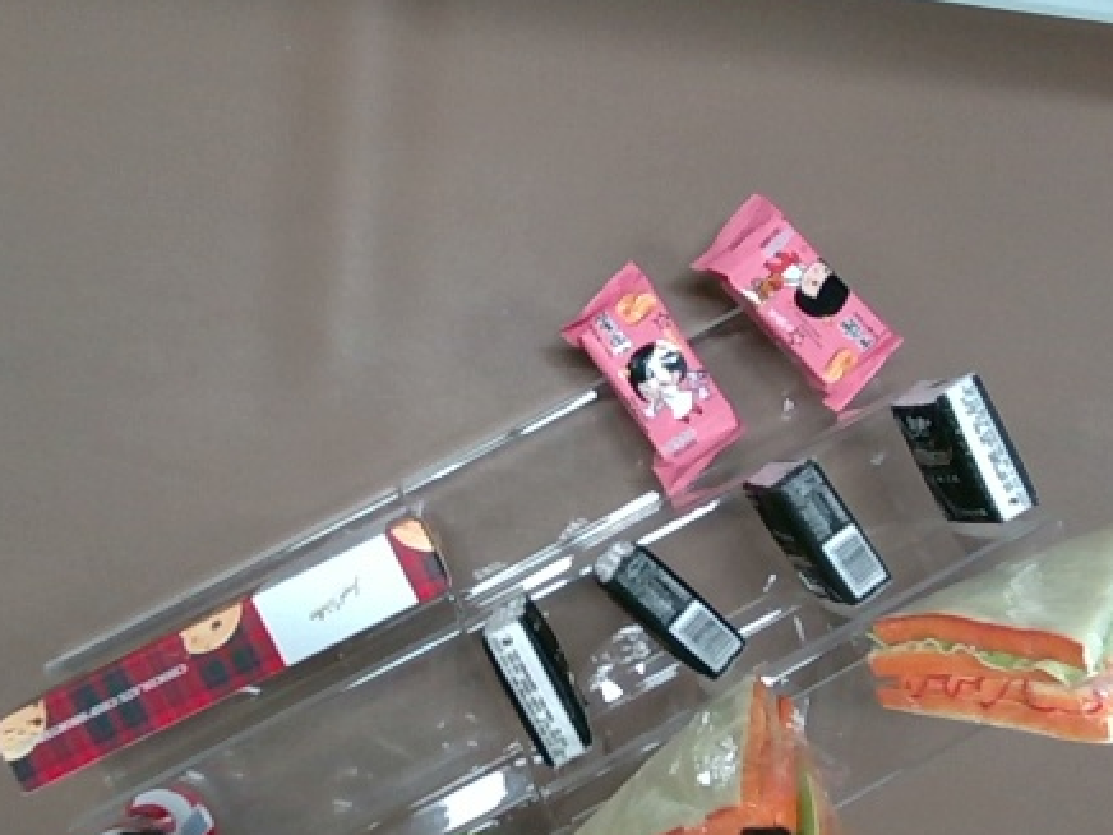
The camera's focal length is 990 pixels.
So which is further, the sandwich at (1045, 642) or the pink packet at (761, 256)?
pink packet
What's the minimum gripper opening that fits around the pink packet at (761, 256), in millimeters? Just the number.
51
